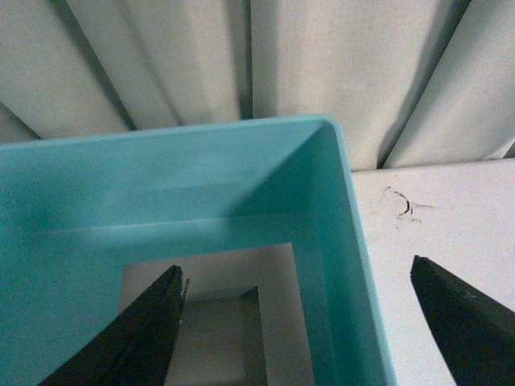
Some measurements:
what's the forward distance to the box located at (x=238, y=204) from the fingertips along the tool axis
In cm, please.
Roughly 15 cm ahead of the tips.

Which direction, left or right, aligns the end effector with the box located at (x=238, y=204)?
My answer: left.

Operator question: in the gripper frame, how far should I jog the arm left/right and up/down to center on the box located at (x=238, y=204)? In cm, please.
It's 2 cm to the left and 7 cm down in the gripper's frame.

